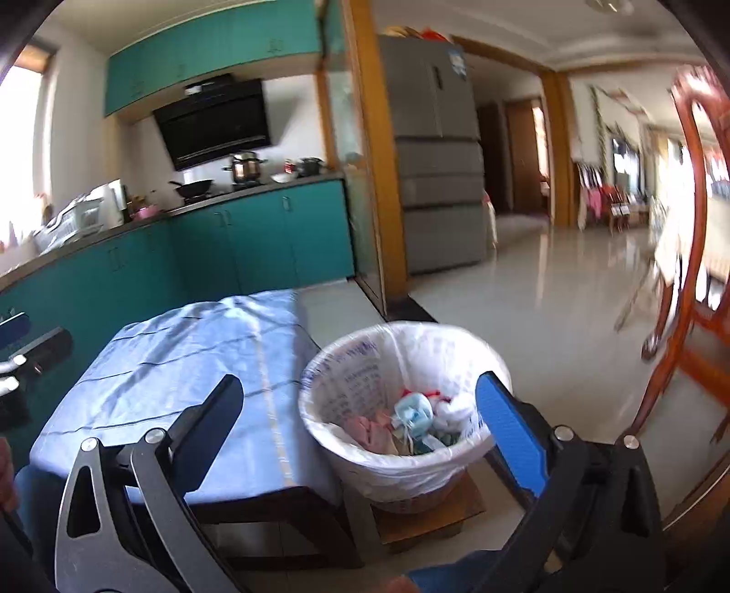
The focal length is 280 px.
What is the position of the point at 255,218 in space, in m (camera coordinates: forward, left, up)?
(1.735, 0.714, 0.522)

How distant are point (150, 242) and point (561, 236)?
392.9cm

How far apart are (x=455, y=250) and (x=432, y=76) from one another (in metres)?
1.326

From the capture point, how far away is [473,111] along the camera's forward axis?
1636 mm

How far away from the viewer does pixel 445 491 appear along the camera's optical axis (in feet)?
1.153

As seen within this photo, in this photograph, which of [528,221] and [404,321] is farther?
[528,221]

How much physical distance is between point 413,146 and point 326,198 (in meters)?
0.686

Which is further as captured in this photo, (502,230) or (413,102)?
(502,230)

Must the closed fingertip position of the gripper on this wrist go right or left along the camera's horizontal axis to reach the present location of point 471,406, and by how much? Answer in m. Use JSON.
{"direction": "right", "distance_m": 0.163}

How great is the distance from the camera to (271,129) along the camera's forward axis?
6.459 feet

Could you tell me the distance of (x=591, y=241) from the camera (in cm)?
247.9

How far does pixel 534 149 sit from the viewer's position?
3731 mm

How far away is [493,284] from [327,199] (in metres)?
1.264

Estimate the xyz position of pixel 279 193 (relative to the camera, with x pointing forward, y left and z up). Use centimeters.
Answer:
(172.1, 54.8, 68.4)

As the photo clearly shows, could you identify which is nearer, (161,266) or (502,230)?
(161,266)

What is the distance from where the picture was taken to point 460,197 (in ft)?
6.118

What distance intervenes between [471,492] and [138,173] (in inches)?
115.71

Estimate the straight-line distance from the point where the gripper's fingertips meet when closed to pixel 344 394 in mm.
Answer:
327

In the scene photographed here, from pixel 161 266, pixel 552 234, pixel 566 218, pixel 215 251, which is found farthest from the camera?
pixel 566 218

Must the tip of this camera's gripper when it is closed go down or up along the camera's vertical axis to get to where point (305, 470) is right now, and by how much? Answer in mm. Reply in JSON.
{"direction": "down", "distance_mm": 132}

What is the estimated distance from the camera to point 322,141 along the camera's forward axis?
2.113 m

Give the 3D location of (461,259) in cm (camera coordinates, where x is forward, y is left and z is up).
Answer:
(205.2, -76.7, 28.0)

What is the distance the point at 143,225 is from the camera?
48.35 inches

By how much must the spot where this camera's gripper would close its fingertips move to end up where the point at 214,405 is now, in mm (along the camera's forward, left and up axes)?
(-43, 54, -3)

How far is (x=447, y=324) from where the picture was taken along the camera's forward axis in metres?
1.380

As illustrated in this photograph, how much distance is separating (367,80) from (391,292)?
3.913 ft

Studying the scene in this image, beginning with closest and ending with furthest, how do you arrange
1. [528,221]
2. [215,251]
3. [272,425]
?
[272,425] → [215,251] → [528,221]
